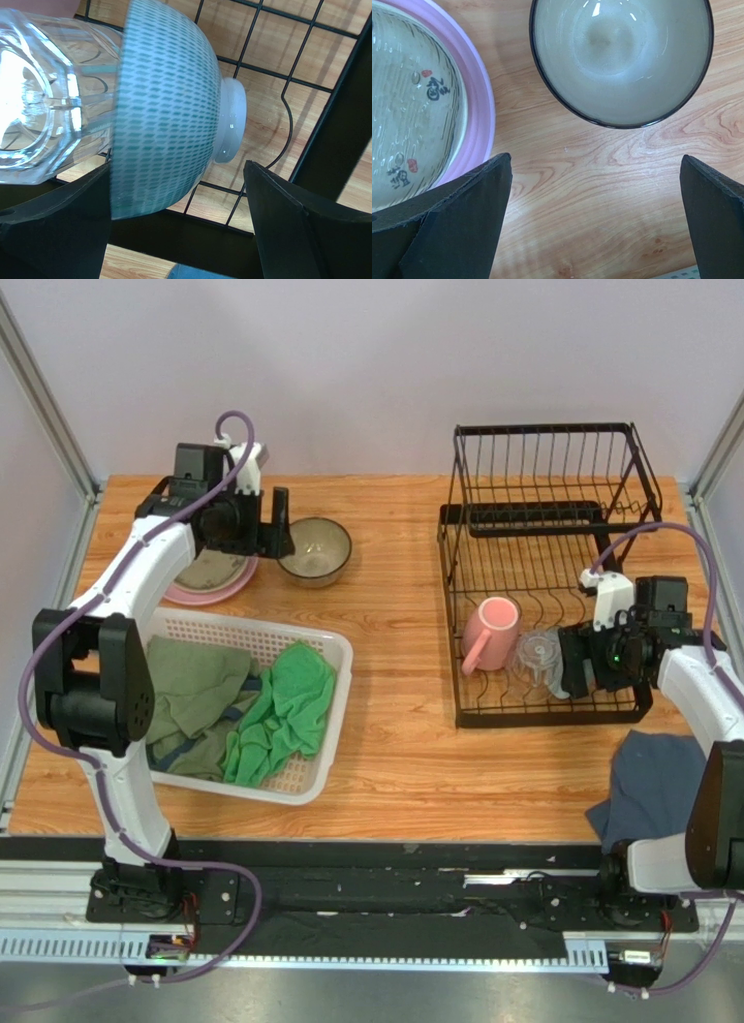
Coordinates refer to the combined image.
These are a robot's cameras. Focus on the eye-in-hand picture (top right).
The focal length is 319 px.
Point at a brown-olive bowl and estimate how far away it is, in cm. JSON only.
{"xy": [622, 33], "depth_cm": 26.7}
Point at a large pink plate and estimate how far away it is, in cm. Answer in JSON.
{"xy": [479, 103], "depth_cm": 23.7}
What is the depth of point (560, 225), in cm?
28.5
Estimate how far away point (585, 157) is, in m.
0.283
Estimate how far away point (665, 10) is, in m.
0.244
